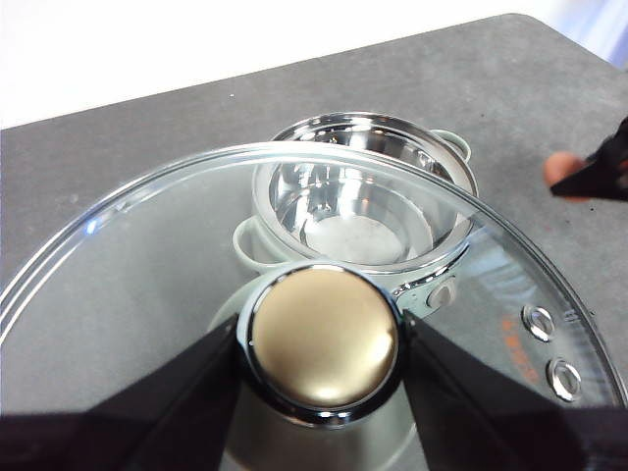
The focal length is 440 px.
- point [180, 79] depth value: 79.9 centimetres.
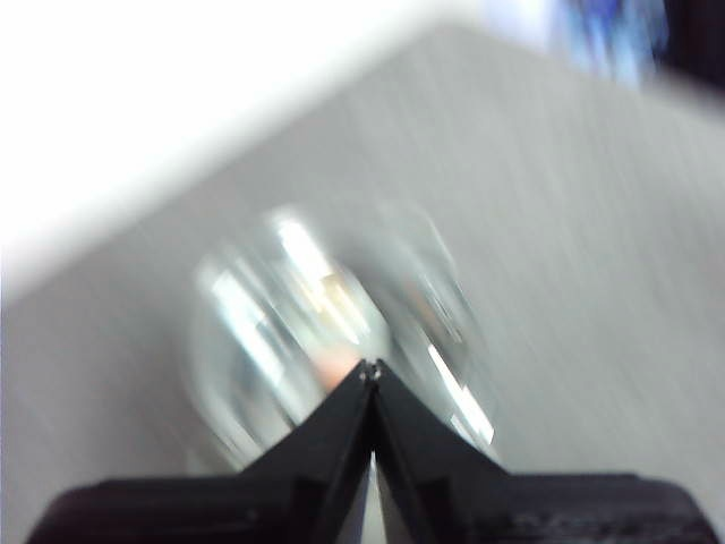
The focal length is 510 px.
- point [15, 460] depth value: 50.1 centimetres.
